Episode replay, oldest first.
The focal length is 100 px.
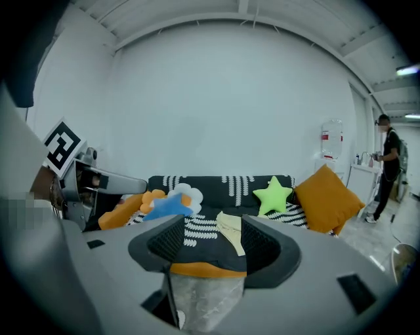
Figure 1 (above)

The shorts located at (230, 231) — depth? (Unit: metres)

Approximately 0.577 m

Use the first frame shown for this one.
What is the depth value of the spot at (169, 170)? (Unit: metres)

Approximately 0.977 m

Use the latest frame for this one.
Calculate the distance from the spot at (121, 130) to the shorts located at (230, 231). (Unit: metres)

Approximately 1.548 m

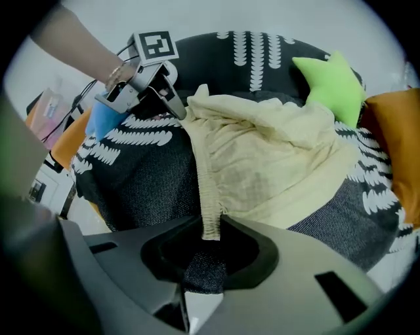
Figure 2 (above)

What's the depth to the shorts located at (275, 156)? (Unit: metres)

Approximately 0.120 m

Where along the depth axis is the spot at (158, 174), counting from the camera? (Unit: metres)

Approximately 0.145 m

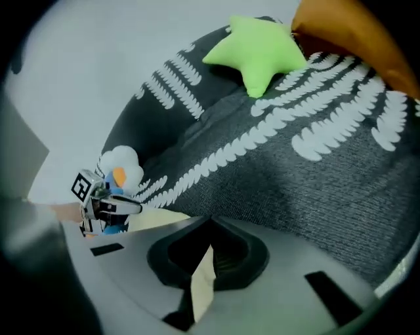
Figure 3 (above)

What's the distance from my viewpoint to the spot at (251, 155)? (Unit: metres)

Approximately 0.138 m

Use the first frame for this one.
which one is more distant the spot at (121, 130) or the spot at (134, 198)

The spot at (121, 130)

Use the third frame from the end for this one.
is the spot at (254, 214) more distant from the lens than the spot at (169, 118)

No

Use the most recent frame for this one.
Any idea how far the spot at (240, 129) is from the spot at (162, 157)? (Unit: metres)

Approximately 0.338 m

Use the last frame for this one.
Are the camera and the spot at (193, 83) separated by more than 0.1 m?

Yes

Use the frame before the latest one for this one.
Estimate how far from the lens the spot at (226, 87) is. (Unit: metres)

Approximately 0.348 m

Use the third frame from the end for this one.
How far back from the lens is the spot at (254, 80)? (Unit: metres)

Approximately 0.748 m

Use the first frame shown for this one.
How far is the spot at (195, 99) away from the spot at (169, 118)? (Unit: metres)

Approximately 0.315 m

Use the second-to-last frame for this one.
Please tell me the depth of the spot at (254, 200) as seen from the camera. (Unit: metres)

Approximately 0.105 m

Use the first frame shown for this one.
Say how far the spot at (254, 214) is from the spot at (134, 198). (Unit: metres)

Approximately 1.045 m

